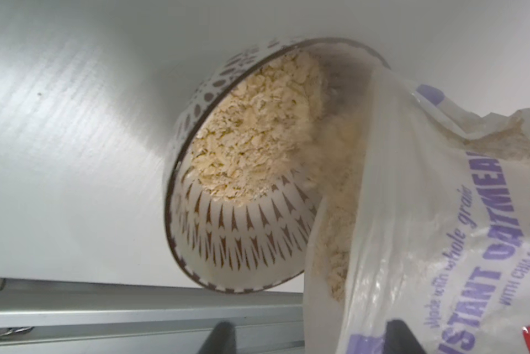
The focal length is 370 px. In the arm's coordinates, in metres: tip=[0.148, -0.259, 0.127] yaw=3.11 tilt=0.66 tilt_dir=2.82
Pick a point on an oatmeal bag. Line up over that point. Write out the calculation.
Oatmeal bag: pixel (525, 254)
Spot straight below the gripper: (160, 118)
Offset right in the picture ≈ 0.072 m
Offset up in the picture ≈ -0.006 m
Picture right, in the arm's axes = (cos(yaw), sin(yaw)) = (cos(3.11), sin(3.11)) = (-1.000, 0.032)
Picture up, in the arm's axes = (-sin(yaw), cos(yaw)) = (-0.032, -1.000)
Move = offset right * picture right + offset up * picture up = 0.072 * (-1.000, 0.032) + (-0.006) * (-0.032, -1.000) = (-0.072, 0.008) m
Target = tip + move = (0.148, -0.259) + (-0.072, 0.008) = (0.076, -0.251) m
Distance to move = sqrt((-0.072)^2 + 0.008^2) = 0.072 m
Already lined up (within 0.02 m)? 0.072 >= 0.02, so no
